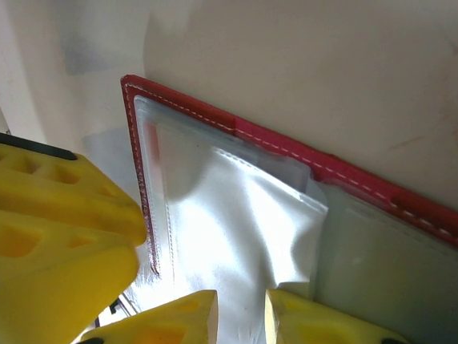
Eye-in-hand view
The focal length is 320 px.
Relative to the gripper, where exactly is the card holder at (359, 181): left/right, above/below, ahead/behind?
right: 2.3cm, up: 4.7cm, back: 1.3cm
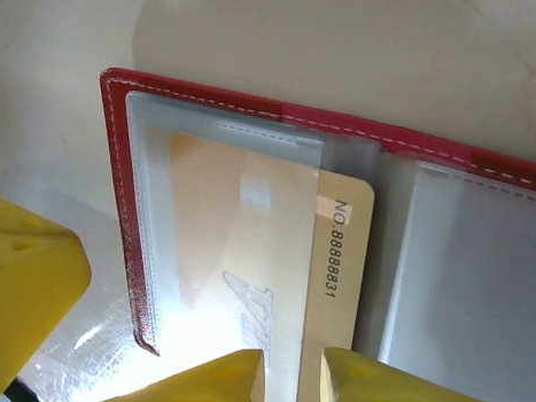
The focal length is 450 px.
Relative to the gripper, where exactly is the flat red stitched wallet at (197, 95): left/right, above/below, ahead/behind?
left: 2.5cm, up: 4.7cm, forward: 4.7cm
